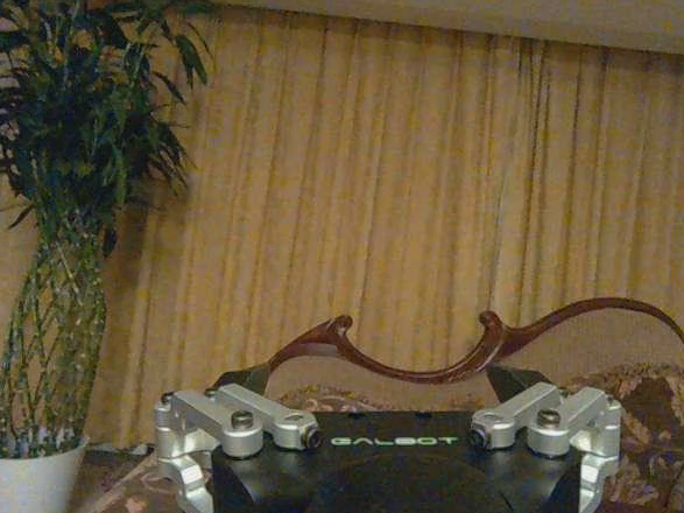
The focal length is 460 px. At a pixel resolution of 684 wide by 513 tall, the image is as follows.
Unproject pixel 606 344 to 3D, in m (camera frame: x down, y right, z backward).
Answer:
(0.322, 0.967, -1.633)

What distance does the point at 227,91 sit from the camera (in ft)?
7.640

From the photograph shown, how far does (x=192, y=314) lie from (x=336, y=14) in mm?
1642

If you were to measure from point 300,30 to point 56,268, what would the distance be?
1584 mm

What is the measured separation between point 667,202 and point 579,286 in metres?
0.619

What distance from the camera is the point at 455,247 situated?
2.251 m

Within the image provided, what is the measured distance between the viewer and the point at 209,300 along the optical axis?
7.529 ft

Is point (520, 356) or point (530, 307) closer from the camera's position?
point (520, 356)

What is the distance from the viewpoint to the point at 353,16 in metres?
2.278

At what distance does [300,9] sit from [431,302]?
158.3 cm

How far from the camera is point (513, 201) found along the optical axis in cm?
225.2

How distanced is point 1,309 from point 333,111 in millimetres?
1900

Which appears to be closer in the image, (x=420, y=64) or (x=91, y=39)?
(x=91, y=39)

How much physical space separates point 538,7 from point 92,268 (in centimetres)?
211.6

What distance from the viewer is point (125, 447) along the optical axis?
2266mm

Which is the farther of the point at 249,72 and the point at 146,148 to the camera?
the point at 249,72

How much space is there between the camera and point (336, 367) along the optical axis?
1.686 metres

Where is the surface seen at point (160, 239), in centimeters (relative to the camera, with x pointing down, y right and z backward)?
(-8.2, -89.7, -229.1)

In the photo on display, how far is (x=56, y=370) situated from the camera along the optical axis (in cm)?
168.4

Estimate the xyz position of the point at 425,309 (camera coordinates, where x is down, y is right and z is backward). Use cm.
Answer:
(26.4, 41.7, -226.5)

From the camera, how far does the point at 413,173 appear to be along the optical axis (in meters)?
2.281
